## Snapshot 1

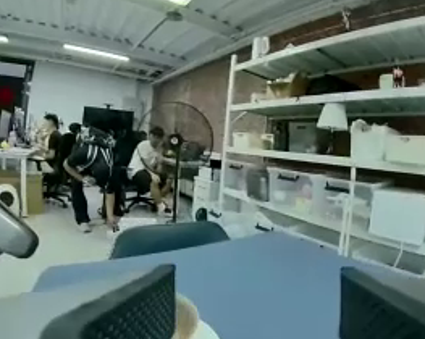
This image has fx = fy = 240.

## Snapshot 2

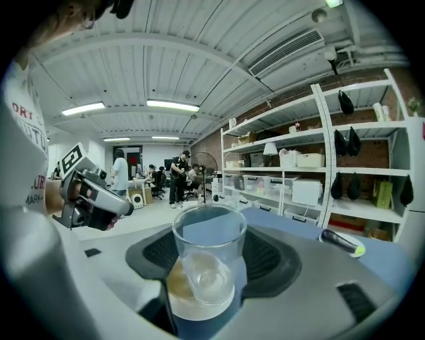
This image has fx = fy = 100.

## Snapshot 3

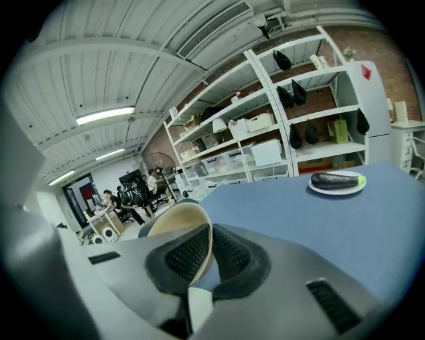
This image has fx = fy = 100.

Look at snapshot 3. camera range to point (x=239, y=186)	0.4 meters
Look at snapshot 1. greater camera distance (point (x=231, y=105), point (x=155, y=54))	point (x=155, y=54)
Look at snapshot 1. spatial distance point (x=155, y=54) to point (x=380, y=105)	4.3 meters
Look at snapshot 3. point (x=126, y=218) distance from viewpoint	2.5 meters
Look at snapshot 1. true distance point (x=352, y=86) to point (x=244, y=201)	1.3 meters
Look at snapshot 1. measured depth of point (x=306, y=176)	1.6 meters
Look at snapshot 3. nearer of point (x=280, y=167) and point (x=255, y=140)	point (x=280, y=167)
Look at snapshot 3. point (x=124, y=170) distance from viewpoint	4.0 meters
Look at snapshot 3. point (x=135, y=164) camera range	4.4 meters
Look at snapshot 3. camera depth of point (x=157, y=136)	3.4 meters
